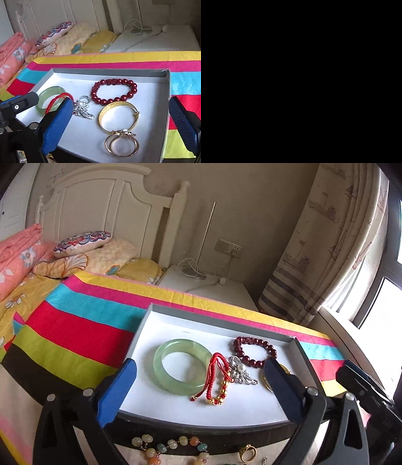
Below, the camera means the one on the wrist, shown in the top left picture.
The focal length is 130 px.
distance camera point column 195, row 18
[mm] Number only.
676
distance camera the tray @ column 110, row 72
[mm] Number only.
269
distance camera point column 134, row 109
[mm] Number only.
203
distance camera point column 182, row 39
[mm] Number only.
599
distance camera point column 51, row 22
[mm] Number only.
1268
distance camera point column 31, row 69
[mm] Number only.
477
